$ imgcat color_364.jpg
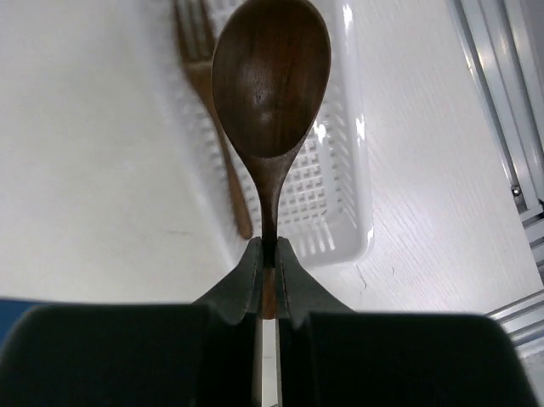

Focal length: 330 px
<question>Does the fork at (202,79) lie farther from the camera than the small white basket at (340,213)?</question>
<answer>no</answer>
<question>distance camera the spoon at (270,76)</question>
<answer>10.1 cm</answer>
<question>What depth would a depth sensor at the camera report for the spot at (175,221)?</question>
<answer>25.9 cm</answer>
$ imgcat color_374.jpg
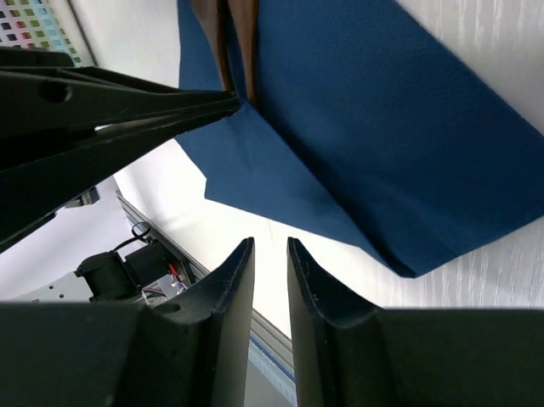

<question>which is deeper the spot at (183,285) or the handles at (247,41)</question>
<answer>the spot at (183,285)</answer>
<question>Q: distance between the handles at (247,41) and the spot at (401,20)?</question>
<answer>7.4 cm</answer>
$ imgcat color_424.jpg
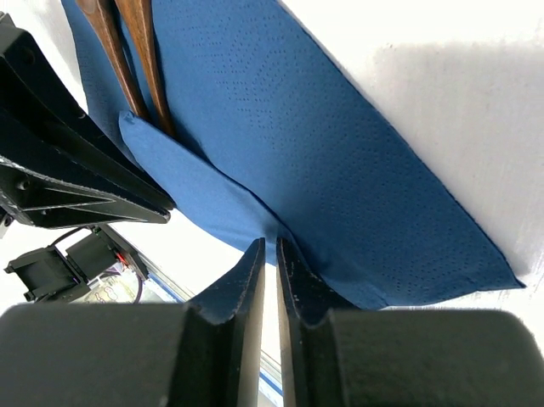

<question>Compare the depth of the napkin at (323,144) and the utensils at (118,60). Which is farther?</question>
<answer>the utensils</answer>
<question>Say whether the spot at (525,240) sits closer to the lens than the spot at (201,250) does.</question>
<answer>yes</answer>
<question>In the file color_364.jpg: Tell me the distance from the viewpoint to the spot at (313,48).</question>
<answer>9.8 cm</answer>
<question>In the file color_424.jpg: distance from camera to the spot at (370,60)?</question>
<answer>8.2 cm</answer>
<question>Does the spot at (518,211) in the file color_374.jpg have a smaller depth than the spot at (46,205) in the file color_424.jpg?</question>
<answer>yes</answer>
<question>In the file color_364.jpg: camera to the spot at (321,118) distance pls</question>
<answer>22.1 cm</answer>
